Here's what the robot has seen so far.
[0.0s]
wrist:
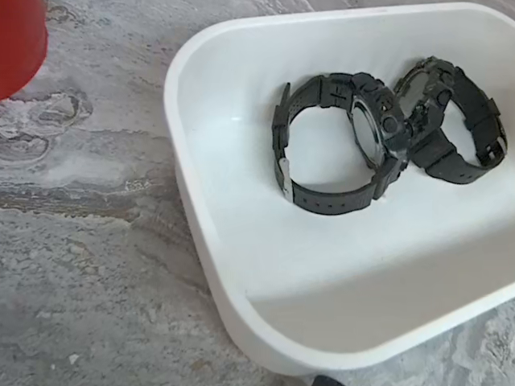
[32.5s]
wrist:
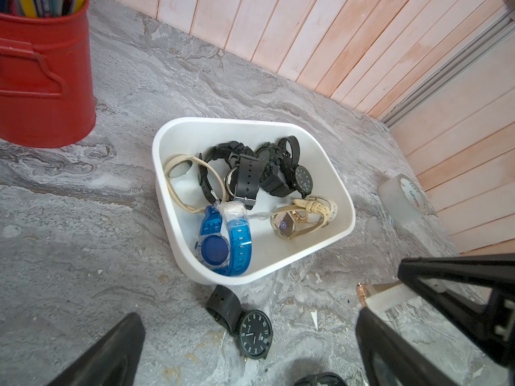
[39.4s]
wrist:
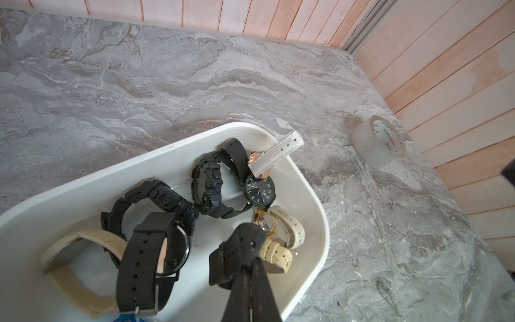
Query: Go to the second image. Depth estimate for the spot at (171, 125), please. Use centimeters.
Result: 20.4 centimetres.
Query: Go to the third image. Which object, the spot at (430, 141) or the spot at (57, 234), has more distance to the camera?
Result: The spot at (430, 141).
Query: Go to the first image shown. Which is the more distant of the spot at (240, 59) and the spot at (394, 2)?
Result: The spot at (394, 2).
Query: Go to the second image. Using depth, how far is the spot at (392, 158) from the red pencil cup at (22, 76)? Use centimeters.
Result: 72.6 centimetres.
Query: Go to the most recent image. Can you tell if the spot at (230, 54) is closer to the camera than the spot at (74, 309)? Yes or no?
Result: No.
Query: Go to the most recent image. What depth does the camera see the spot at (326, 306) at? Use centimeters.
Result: 21.9 centimetres.
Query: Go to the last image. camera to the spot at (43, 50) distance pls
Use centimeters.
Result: 21.5 centimetres.
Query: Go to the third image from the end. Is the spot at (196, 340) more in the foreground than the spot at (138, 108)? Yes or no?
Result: Yes.
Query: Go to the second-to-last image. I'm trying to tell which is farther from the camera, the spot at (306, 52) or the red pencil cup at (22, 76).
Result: The spot at (306, 52).
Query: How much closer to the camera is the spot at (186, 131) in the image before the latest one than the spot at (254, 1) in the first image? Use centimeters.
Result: 13.6 centimetres.
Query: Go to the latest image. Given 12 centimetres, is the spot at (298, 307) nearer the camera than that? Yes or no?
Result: No.
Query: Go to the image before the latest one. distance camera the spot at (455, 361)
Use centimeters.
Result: 35.6 centimetres.
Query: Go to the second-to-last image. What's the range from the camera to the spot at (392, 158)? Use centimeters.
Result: 62.9 centimetres.
